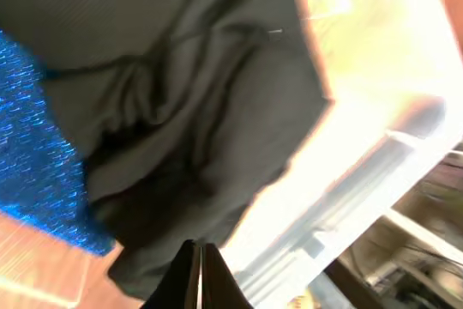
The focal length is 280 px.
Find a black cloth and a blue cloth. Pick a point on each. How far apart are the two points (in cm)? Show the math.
Black cloth: pixel (187, 102), depth ≈ 15.6 cm
Blue cloth: pixel (1, 155), depth ≈ 16.5 cm
Offset in the image plane ≈ 11.6 cm
Depth offset = 16.5 - 15.6 = 0.9 cm
Total distance = √(offset in the image plane² + depth offset²) = √(11.6² + 0.9²) = 11.6 cm
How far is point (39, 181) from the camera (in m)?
0.179
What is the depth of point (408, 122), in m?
0.322
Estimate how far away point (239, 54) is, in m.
0.152
